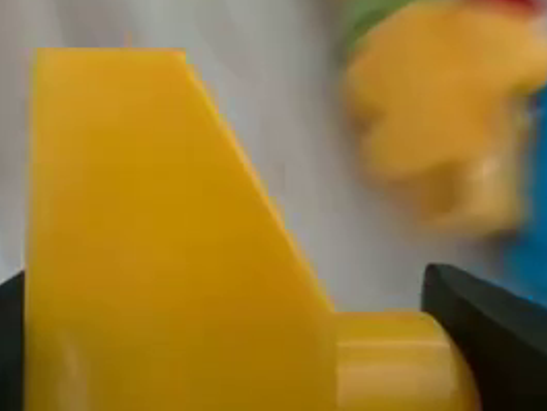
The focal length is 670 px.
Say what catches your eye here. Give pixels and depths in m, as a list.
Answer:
- yellow block (145, 314): 0.077 m

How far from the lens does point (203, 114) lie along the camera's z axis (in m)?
0.088

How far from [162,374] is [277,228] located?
0.022m

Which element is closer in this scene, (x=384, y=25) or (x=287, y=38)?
(x=384, y=25)

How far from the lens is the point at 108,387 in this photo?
7.5 centimetres

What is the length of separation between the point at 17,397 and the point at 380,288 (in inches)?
9.41

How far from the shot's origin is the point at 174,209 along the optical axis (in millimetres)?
82

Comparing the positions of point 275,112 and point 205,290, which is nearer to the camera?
point 205,290

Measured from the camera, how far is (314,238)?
290 mm

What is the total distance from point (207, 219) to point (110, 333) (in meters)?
0.018

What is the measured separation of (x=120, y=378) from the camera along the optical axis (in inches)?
2.95

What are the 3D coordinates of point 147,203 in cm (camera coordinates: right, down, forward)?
(-1.6, 0.0, 8.2)

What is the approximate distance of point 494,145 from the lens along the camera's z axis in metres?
0.272

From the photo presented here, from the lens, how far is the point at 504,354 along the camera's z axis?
0.281 ft

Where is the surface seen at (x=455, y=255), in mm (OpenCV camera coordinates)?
(85, 23, 332)

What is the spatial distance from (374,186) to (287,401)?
9.56 inches

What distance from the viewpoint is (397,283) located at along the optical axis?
1.011 feet

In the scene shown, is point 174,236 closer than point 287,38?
Yes
